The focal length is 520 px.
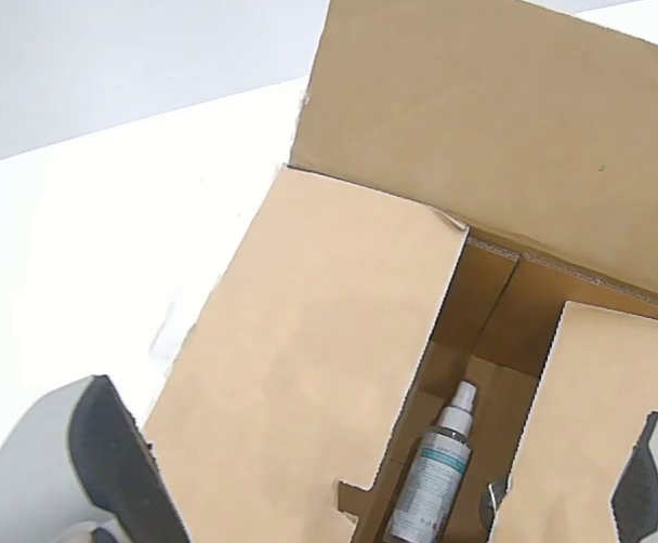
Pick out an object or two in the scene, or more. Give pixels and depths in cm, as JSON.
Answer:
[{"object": "spray bottle", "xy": [431, 476], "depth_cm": 33.9}, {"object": "box", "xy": [324, 339], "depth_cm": 27.4}]

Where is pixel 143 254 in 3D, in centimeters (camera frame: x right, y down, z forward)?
(-16.7, -1.3, 50.0)

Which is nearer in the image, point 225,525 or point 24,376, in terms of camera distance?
point 225,525

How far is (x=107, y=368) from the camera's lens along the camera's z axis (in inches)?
17.59

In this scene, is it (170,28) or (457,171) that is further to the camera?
(170,28)

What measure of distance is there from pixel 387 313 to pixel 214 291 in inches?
3.73

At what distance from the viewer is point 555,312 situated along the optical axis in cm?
33.3

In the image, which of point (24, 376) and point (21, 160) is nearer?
point (24, 376)

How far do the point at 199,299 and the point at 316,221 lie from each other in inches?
8.00

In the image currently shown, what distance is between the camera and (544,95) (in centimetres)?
30.2

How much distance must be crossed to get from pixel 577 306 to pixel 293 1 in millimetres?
1561

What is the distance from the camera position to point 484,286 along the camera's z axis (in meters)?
0.340

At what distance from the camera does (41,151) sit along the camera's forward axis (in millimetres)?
562

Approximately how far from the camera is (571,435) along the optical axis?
0.266m

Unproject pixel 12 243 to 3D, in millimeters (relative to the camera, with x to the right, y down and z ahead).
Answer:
(-288, -24, 512)

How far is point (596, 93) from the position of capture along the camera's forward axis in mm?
296

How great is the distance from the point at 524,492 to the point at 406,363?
0.097m

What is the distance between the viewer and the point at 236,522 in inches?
9.12
